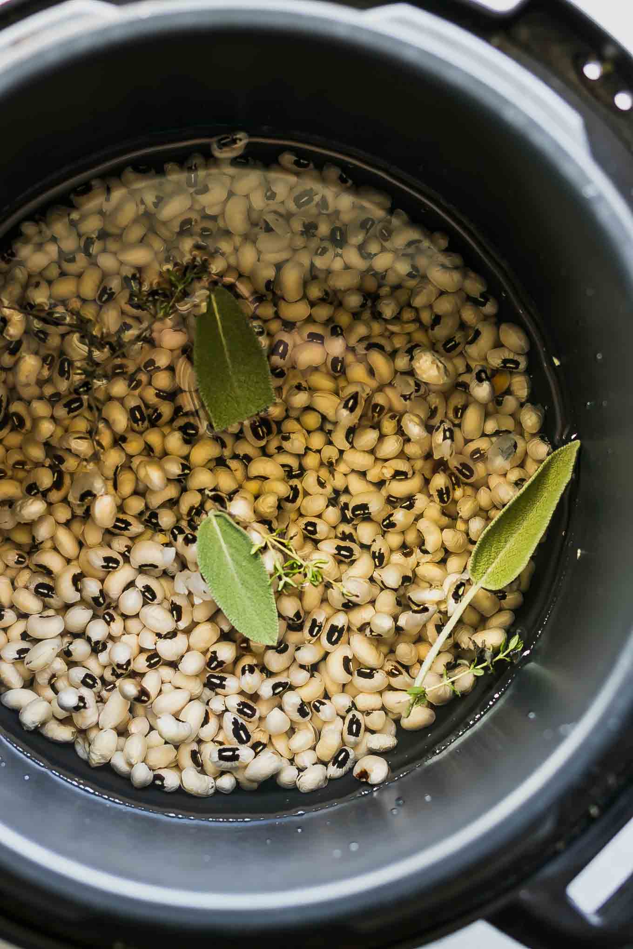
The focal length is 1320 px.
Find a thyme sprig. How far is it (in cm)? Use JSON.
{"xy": [473, 668], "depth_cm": 41.5}
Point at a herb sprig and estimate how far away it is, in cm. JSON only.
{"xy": [510, 538], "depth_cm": 41.2}
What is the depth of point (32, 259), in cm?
43.4
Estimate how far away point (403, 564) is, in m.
0.44
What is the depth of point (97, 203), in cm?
43.3
